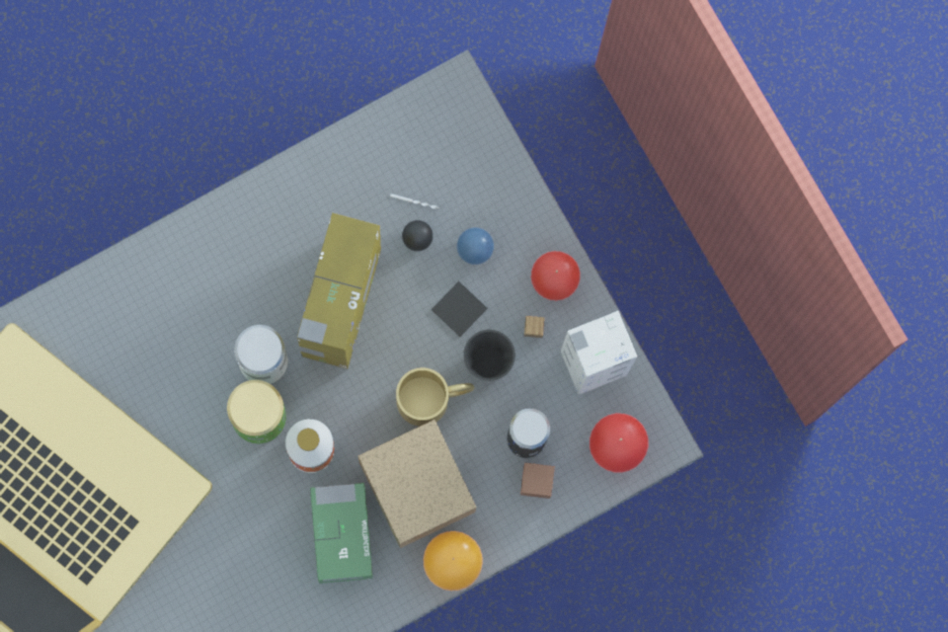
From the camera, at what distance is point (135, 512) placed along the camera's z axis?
428.8 cm

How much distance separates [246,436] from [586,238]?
0.993 meters

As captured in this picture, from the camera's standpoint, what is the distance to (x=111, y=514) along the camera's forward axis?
14.064ft

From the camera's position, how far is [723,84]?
4.255 m

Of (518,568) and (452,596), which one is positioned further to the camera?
(518,568)

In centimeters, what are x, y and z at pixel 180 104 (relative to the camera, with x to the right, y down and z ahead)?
(-46.8, -33.8, 508.7)

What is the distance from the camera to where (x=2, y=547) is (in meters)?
4.260

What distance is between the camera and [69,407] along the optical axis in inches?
169.55

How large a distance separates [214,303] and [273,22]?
0.891m

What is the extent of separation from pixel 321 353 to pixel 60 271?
93.3 cm

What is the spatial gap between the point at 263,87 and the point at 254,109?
0.125 ft

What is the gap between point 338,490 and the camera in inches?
167.17

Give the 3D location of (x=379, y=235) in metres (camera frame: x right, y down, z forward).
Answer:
(-0.125, -0.107, 4.225)

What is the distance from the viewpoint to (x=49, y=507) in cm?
428.6

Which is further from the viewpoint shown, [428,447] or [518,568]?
[518,568]

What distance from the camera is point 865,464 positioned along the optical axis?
5027 mm
